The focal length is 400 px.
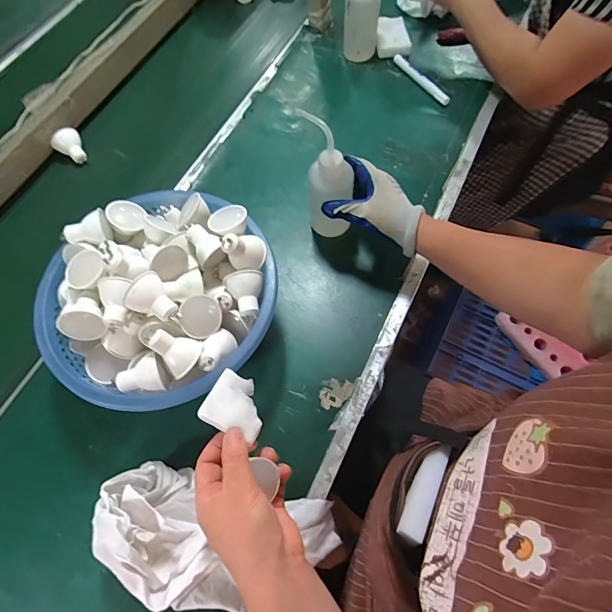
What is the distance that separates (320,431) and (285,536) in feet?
0.560

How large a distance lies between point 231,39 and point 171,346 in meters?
0.789

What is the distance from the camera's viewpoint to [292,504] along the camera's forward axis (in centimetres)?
44.4

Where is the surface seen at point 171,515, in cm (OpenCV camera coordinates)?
(-14.1, 21.8, 41.6)

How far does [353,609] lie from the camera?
46.7 cm

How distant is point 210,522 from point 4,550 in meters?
0.306

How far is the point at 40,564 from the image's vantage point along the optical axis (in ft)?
1.438

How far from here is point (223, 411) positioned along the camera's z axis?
360mm

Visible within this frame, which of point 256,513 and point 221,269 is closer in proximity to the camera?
point 256,513

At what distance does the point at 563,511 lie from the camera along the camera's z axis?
227 mm

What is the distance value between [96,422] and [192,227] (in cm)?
27.4

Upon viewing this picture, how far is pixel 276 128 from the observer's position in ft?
2.338

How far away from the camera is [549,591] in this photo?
191mm

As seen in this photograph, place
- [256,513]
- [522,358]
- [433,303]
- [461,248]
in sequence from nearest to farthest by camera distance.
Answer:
[256,513], [461,248], [522,358], [433,303]

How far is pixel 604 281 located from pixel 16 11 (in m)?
1.177

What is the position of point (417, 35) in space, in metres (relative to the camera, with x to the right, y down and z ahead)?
(0.222, -0.538, 0.793)

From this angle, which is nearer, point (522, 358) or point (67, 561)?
point (67, 561)

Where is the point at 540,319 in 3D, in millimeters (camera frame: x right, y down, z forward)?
(259, 15, 439)

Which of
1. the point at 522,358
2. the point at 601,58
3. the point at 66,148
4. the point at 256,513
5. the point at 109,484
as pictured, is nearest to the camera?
the point at 256,513

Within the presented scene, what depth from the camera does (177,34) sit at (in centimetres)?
81.4

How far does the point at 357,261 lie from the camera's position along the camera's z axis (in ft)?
1.915

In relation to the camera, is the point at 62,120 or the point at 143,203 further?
the point at 62,120

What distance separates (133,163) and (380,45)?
51.5 cm
